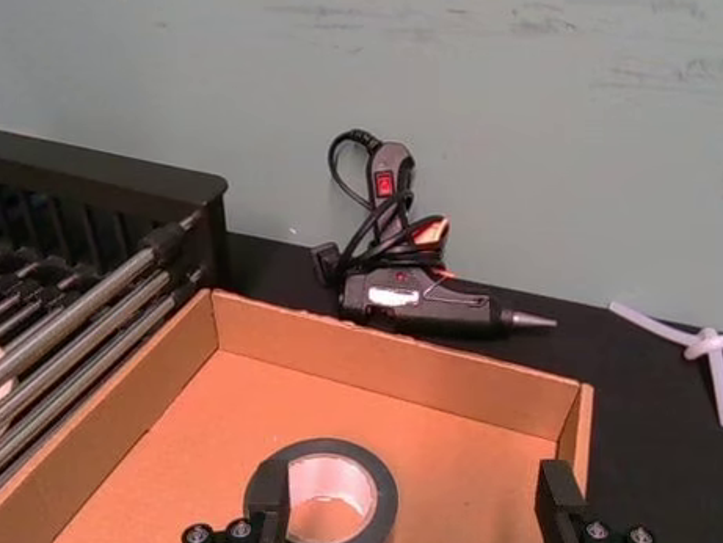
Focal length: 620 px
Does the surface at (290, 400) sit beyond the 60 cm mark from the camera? no
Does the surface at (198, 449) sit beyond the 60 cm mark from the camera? no
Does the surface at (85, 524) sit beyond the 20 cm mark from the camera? yes
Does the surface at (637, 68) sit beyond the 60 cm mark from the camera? no
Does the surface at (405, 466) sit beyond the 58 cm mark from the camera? no
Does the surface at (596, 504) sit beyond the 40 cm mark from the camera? no
